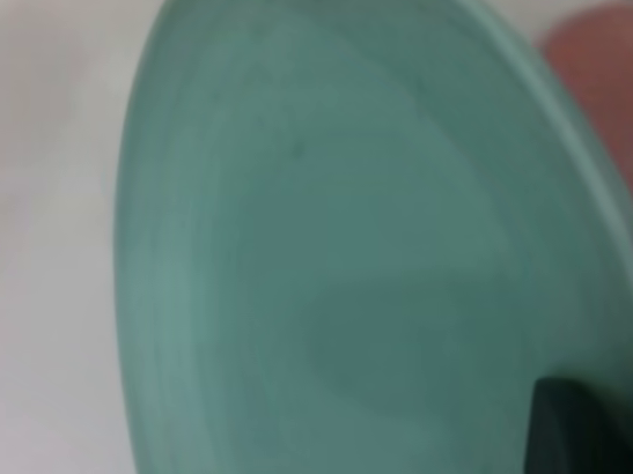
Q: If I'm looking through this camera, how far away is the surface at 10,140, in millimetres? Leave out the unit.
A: 362
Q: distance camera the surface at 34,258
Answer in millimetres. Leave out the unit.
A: 355
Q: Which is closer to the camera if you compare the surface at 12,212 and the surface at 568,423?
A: surface at 568,423
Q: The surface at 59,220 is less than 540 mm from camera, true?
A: yes
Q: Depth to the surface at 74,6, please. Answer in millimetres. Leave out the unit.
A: 372
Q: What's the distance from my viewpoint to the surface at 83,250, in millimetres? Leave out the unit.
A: 356
